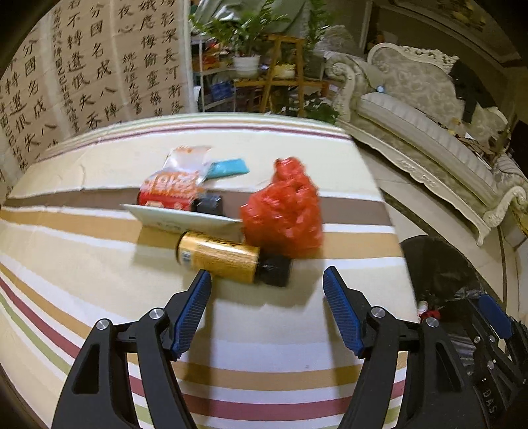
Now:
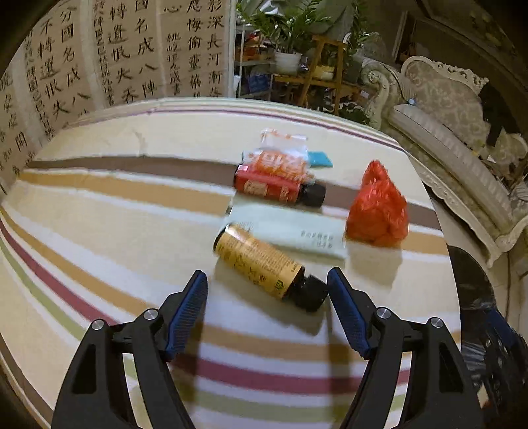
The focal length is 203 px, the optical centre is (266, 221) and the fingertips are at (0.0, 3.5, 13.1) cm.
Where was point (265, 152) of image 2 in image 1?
[159, 175]
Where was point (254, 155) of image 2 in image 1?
[150, 182]
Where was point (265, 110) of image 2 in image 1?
[195, 123]
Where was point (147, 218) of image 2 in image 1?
[87, 249]
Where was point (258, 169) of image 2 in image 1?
[154, 193]
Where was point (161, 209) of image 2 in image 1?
[94, 240]
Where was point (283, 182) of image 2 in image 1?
[178, 200]
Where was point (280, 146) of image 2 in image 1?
[180, 163]
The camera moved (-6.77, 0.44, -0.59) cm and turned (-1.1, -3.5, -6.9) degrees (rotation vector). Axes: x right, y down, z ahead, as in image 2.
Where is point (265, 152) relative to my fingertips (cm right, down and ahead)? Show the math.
Match in image 1: (159, 175)
Lens distortion: too large to triangulate
Depth ≈ 15.2 cm
Right of the camera ≈ -0.1 cm
Down from the camera ≈ -5.4 cm
Offset = (right, down, depth) - fingertips = (-0.1, -5.4, 15.2) - (0.0, 3.5, 13.1) = (-0.1, -8.9, 2.1) cm
Between the fingers? no
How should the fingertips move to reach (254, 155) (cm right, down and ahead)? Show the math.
Match in image 1: (150, 182)
Lens distortion: too large to triangulate
Depth ≈ 14.9 cm
Right of the camera ≈ -0.9 cm
Down from the camera ≈ -5.0 cm
Offset = (right, down, depth) - fingertips = (-0.9, -5.0, 14.9) - (0.0, 3.5, 13.1) = (-0.9, -8.5, 1.8) cm
Between the fingers? no
